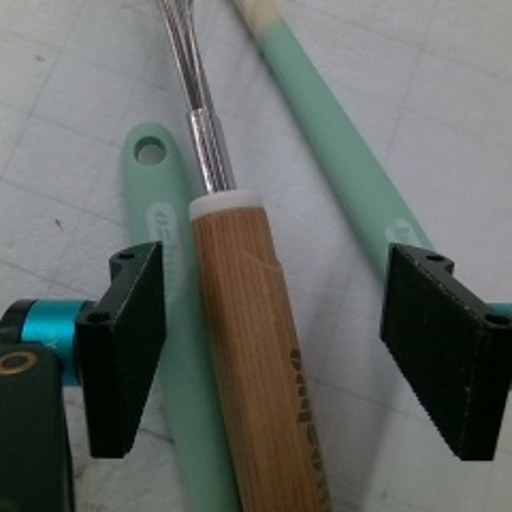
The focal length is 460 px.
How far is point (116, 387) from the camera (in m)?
0.068
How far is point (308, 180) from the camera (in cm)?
12.4
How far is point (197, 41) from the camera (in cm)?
13.0
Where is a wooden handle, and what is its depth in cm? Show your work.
Position in the image: (276, 453)
Edges: (216, 371), (300, 354)
Size in pixels = sqrt((300 - 216)**2 + (371 - 354)**2) = 86 px
Actual size ~ 1.8 cm
Depth = focal length * actual size / size in pixels = 460 * 1.8 / 86 = 9.6 cm
